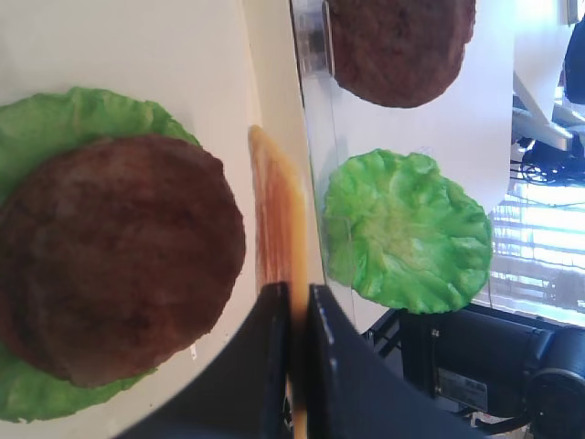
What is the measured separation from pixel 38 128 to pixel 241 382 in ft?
0.388

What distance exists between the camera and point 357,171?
0.297 meters

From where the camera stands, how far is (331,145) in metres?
0.313

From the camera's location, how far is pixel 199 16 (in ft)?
0.705

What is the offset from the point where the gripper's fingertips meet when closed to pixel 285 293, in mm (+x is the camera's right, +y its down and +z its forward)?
(-3, -5, -12)

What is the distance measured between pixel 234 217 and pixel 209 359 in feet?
0.342

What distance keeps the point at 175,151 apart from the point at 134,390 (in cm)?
12.2

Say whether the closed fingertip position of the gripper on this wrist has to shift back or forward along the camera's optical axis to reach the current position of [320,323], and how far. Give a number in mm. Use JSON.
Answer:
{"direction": "back", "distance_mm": 27}

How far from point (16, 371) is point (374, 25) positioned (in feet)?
0.764

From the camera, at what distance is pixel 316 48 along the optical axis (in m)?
0.283

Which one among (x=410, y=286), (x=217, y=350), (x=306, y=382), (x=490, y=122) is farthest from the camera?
(x=490, y=122)

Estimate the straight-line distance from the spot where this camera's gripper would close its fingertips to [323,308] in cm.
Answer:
2.2

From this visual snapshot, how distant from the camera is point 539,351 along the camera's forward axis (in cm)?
41.9

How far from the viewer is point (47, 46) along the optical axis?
0.552 ft

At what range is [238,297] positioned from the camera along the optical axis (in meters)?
0.258

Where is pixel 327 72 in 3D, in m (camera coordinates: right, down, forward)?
(0.022, -0.083, 0.293)

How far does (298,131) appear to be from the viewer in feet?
0.825

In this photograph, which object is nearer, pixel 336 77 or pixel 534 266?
pixel 336 77

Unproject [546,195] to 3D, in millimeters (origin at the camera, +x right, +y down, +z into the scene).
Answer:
(1629, -28, 2913)

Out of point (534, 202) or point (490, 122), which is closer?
point (490, 122)

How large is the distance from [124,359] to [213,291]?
0.040 metres

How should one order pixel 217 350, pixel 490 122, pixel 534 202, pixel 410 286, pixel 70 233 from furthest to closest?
pixel 534 202 > pixel 490 122 > pixel 410 286 > pixel 217 350 > pixel 70 233

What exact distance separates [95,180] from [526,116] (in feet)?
4.429

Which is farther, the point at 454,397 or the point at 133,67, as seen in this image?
the point at 454,397

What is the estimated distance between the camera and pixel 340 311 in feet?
0.328

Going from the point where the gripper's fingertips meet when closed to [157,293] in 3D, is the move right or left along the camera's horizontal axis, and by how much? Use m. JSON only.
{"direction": "left", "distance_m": 0.051}

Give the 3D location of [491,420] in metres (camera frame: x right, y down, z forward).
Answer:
(0.202, 0.226, 0.462)
